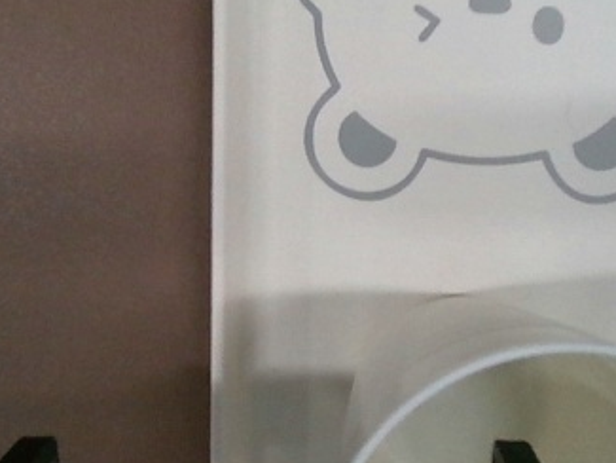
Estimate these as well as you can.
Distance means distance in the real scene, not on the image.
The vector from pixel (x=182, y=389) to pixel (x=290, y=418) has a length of 31 millimeters.
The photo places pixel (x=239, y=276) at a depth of 195 millimeters.
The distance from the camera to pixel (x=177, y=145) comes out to 195 millimeters.
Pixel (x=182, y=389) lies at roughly 203 millimeters from the camera.
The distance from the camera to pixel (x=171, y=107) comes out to 194 millimeters.
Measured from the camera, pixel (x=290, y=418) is 200 millimeters away.
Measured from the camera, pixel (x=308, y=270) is 195 millimeters away.
